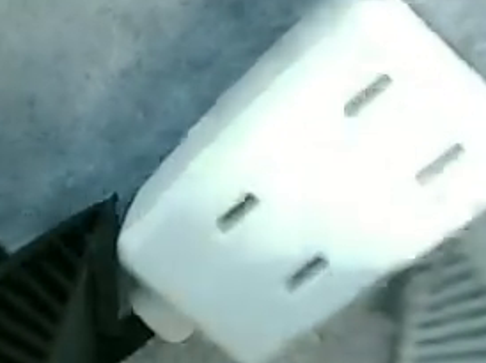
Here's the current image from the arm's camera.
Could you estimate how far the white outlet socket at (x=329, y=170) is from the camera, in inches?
3.8 inches
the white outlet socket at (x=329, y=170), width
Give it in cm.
3.0 centimetres
